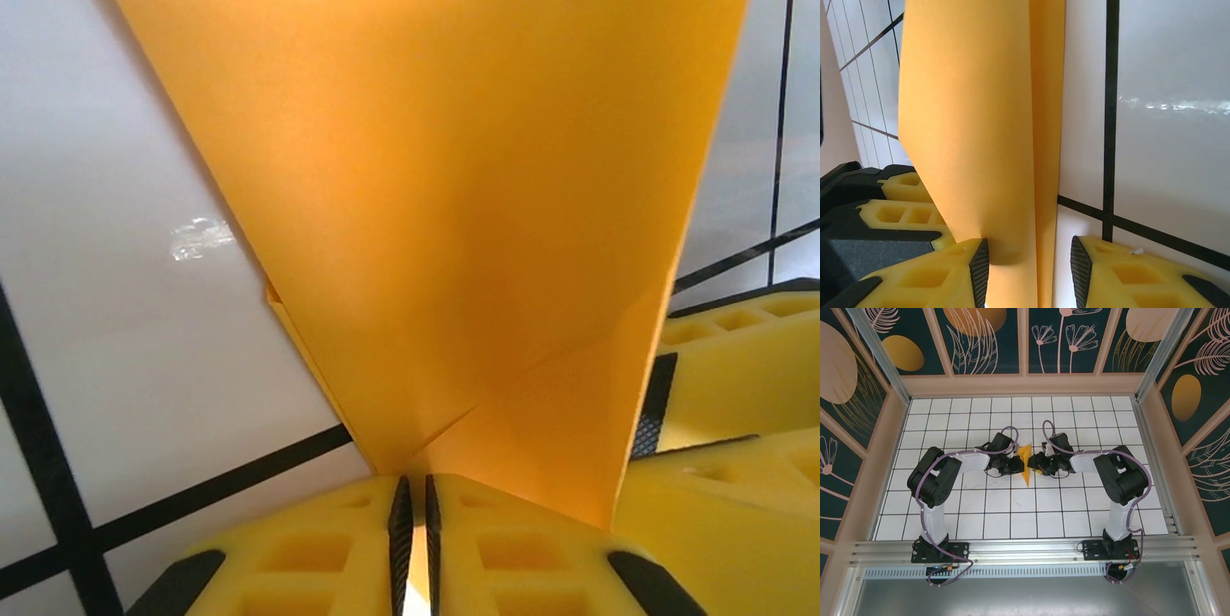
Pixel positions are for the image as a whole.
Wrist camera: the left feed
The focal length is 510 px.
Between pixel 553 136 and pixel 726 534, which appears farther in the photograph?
pixel 553 136

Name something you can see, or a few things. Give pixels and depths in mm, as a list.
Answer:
- paper [462,219]: 89 mm

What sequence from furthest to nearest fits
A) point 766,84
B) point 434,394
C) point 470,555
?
1. point 766,84
2. point 434,394
3. point 470,555

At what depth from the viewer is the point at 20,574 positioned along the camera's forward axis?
2.44 inches

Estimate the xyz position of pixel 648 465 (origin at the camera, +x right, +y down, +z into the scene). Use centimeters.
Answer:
(3.8, 2.4, 7.9)

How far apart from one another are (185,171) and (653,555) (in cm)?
8.5

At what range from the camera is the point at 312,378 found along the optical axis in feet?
0.263

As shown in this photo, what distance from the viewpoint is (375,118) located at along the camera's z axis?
7.7 centimetres

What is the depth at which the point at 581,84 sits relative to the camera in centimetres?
9.6

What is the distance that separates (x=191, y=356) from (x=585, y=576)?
5.7 cm

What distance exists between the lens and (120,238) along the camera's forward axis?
6.2cm

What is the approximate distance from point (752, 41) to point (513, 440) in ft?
0.425

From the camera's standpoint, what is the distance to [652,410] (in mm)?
110

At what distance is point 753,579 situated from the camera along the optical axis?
0.203 feet

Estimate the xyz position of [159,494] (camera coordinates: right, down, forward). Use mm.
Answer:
(-34, 25, 70)

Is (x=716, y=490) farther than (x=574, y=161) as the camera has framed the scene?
No

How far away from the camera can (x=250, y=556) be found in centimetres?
6.3
